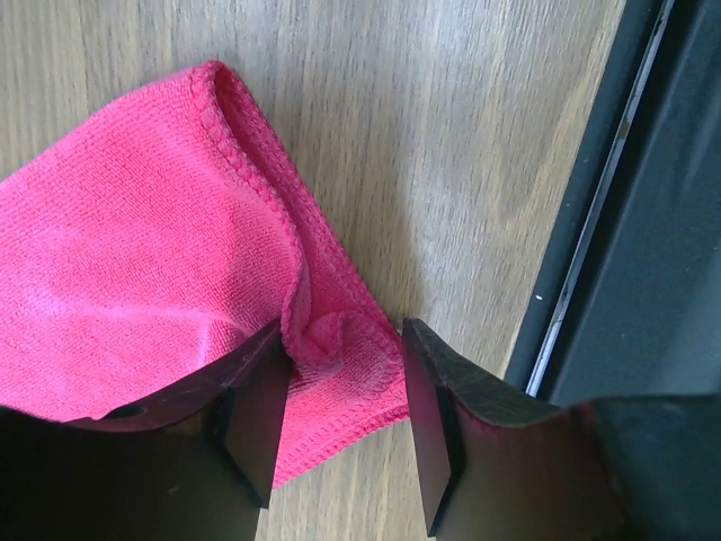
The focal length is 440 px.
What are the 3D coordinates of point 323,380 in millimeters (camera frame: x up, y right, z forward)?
(-34, -13, 147)

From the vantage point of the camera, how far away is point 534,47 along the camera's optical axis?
12.3 cm

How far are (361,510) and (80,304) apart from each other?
5.45 inches

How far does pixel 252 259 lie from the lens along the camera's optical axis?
13.6 centimetres

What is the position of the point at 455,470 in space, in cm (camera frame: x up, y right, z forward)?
(-3.1, 1.5, 7.1)

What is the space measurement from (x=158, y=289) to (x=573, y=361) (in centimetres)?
14.9

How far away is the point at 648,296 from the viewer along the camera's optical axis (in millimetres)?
156

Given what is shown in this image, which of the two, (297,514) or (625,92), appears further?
(297,514)

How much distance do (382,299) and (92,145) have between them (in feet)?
0.317

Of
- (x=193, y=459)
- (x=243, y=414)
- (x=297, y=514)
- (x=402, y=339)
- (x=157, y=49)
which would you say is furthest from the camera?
(x=297, y=514)

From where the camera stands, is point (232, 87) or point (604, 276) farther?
point (604, 276)

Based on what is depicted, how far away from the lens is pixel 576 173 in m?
0.139

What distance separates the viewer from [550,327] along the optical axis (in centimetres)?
16.1

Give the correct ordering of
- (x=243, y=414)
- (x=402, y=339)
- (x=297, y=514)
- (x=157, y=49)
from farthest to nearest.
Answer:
(x=297, y=514), (x=402, y=339), (x=157, y=49), (x=243, y=414)

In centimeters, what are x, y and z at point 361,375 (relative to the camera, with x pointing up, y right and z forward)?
(-3.4, -0.1, 14.9)

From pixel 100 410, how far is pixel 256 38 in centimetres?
13.5

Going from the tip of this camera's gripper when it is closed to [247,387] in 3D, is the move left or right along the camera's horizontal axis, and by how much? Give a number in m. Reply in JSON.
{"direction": "left", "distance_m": 0.019}

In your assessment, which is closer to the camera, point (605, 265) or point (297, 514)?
point (605, 265)

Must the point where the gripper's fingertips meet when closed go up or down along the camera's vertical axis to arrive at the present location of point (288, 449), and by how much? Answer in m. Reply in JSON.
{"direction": "down", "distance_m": 0.048}

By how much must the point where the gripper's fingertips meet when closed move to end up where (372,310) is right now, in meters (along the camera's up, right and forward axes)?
(0.005, 0.009, -0.003)

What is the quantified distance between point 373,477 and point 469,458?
13.3 cm

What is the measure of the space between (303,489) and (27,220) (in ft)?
0.461

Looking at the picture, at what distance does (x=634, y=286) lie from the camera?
15.4 cm

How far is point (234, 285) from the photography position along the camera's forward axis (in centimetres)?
13.7

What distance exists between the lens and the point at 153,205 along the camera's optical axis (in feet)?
0.421

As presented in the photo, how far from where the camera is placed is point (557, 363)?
167 millimetres

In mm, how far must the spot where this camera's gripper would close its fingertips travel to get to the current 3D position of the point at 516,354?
66
